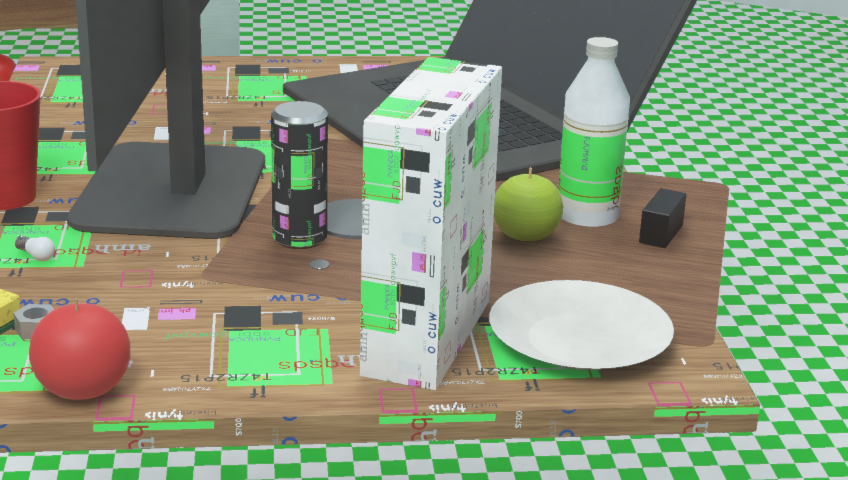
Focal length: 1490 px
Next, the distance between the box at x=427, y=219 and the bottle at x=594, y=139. ~0.37 meters
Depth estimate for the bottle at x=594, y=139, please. Around 1.45 meters.
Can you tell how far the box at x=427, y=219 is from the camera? Its depth is about 1.14 meters.
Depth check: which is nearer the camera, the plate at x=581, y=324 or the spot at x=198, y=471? Closer: the plate at x=581, y=324
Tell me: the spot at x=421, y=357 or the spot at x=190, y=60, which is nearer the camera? The spot at x=421, y=357 is nearer the lens.
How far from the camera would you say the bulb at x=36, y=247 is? Roughly 1.37 meters from the viewpoint.
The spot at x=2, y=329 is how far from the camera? 1.26 meters from the camera.
